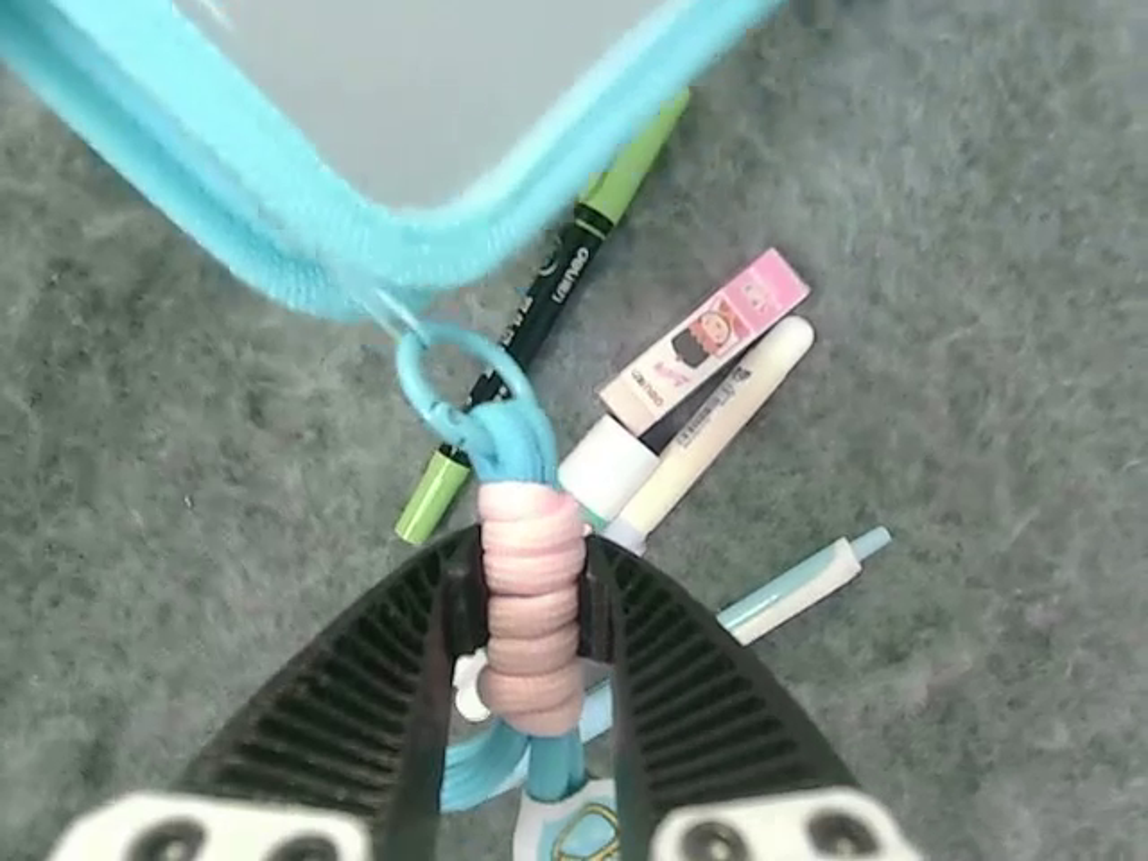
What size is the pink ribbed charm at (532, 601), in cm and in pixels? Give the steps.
True size ≈ 4.1 cm
Opposite edges: (532, 483), (532, 734)
Apparent size = 734 - 483 = 251 px
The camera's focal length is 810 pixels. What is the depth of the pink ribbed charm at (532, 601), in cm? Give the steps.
Depth = focal length × true size / apparent size = 810 × 4.1 / 251 = 13.2 cm
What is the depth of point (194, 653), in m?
0.225
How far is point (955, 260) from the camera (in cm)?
22.9
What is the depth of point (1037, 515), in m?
0.238
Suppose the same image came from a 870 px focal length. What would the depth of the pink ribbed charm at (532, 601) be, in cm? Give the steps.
Depth = focal length × true size / apparent size = 870 × 4.1 / 251 = 14.2 cm
